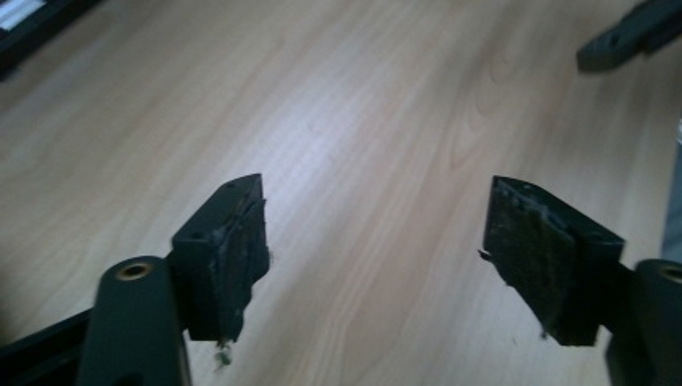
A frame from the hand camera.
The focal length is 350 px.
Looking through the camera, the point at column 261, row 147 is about 19 cm away.
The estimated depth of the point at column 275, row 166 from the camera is 18 cm.
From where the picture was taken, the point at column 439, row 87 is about 22 cm away.
